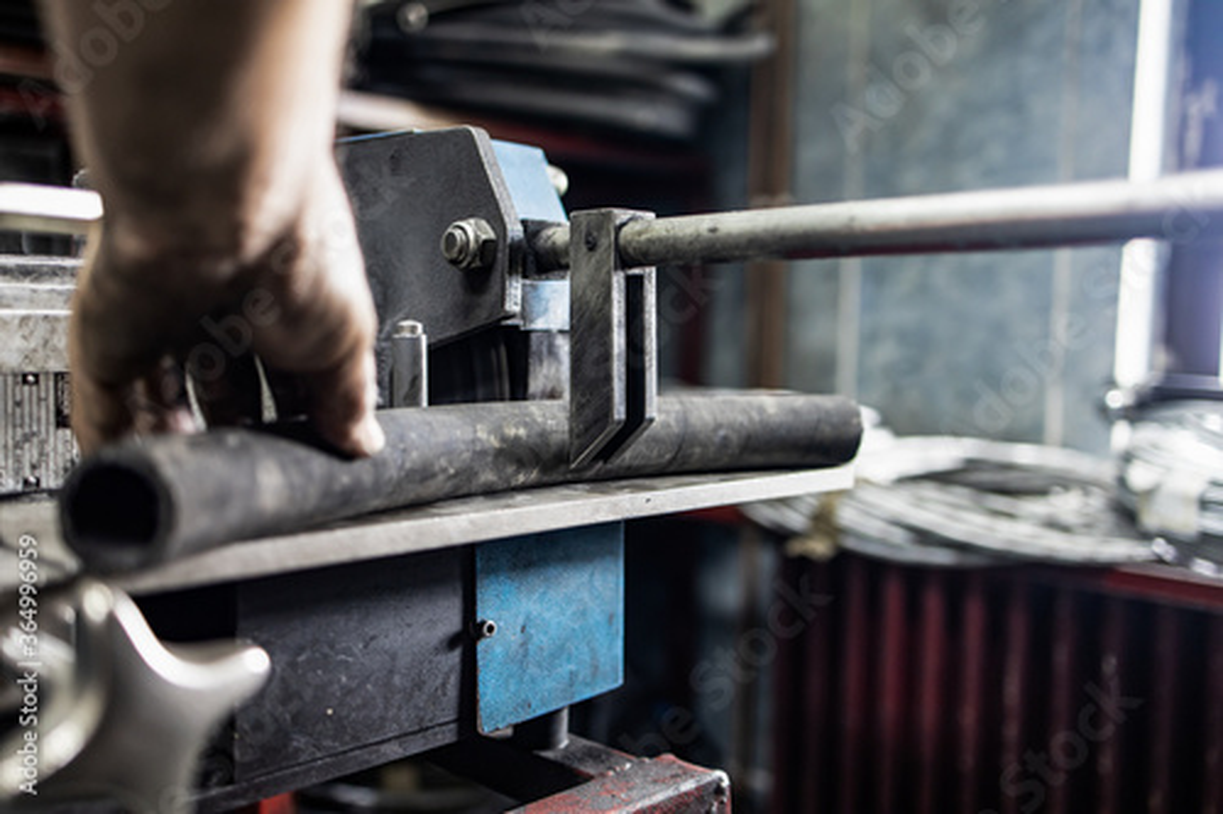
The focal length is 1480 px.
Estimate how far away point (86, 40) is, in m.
0.377
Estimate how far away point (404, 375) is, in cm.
58.9
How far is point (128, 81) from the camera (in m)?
0.369
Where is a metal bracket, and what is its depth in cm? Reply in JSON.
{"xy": [610, 341], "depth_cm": 55.3}
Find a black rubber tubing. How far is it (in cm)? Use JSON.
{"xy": [407, 473], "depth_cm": 50.4}
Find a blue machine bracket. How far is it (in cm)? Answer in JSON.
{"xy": [549, 622], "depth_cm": 60.0}
